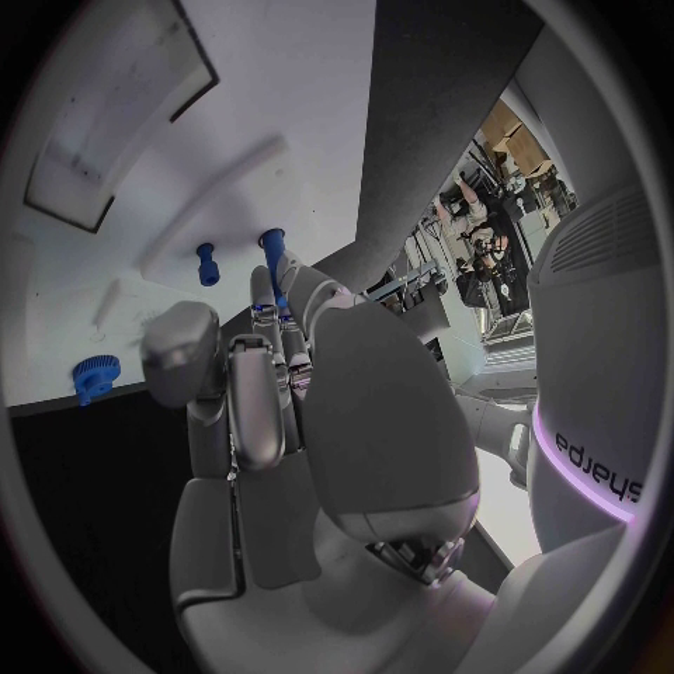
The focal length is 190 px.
What's the z-distance of the spot at pixel (261,174) from the camera?
around 9cm

Need to know the nearer one: the spot at pixel (198,222) or the spot at pixel (433,145).
the spot at pixel (198,222)

Say the depth of the spot at pixel (252,232).
around 12cm

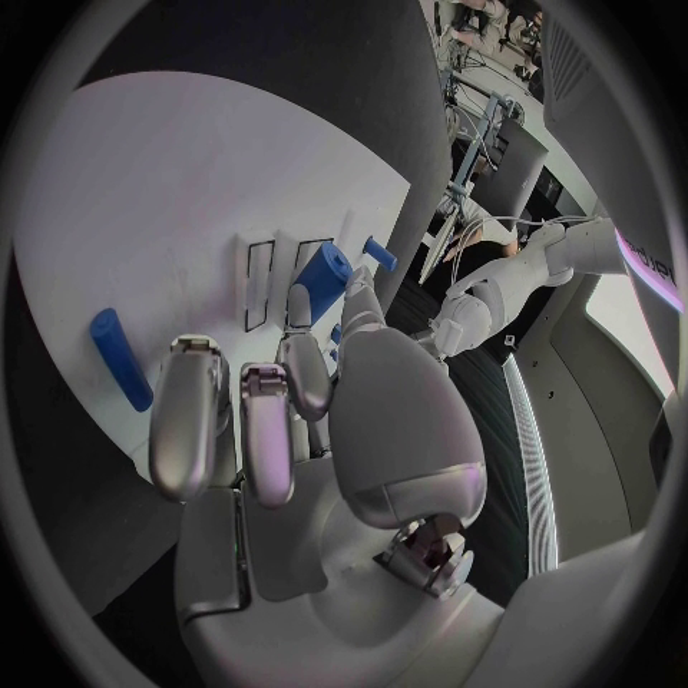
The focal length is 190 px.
What's the z-distance of the spot at pixel (397,313) from the camera?
around 169cm

Need to know the nearer one: the spot at pixel (450,340) or the spot at pixel (280,158).
the spot at pixel (280,158)

Say the depth of the spot at pixel (192,291).
around 9cm

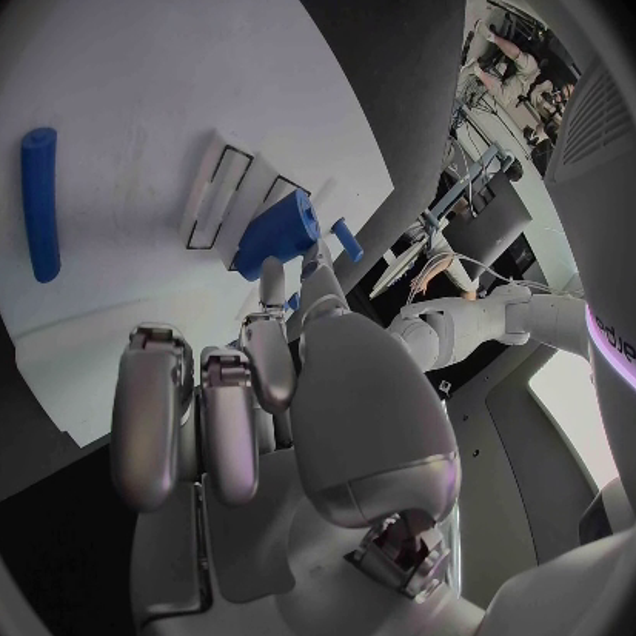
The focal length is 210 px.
What's the z-distance of the spot at pixel (458,390) from the camera?
around 252cm

Need to know the nearer one: the spot at pixel (439,376) or the spot at pixel (187,171).
the spot at pixel (187,171)

Say the depth of the spot at pixel (464,191).
around 104cm

